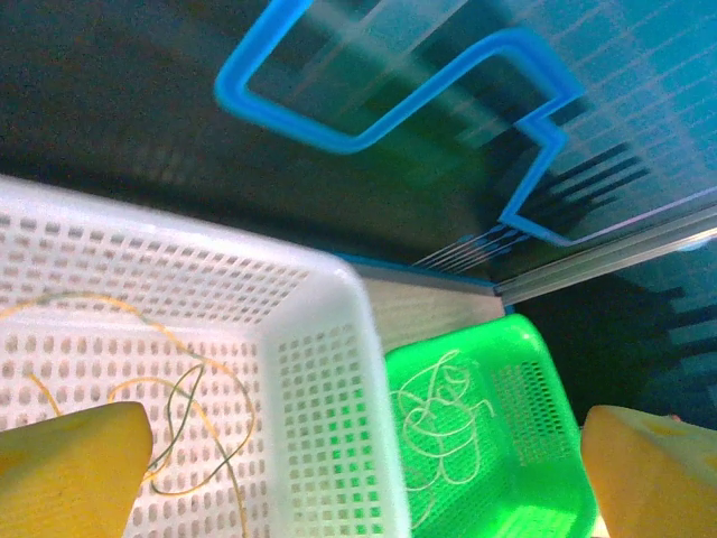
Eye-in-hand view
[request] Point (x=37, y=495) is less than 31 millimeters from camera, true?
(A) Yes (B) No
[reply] (B)
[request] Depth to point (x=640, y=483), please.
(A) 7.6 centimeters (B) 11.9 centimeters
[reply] (A)
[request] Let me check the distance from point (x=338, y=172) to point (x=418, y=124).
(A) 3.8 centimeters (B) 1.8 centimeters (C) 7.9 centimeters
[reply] (C)
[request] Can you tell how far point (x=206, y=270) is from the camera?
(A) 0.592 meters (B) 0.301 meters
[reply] (B)
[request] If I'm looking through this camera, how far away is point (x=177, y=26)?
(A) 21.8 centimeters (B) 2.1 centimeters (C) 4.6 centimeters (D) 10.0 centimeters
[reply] (A)
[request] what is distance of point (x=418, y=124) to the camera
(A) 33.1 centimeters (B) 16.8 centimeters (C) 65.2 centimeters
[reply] (A)
